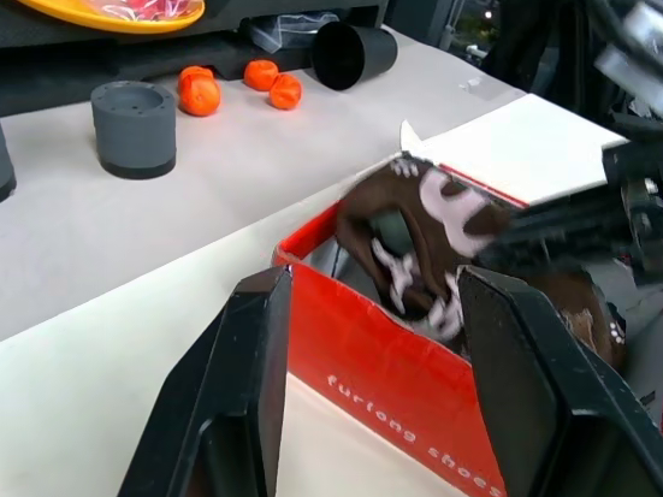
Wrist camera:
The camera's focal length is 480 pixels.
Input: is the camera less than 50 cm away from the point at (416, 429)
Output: Yes
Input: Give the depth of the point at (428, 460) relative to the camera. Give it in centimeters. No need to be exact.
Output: 25 cm
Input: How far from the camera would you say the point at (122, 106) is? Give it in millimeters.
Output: 359 mm
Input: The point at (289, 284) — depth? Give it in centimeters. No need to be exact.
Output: 10 cm
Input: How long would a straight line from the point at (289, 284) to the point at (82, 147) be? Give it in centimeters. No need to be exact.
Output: 36 cm
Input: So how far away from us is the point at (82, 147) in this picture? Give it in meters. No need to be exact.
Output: 0.39 m
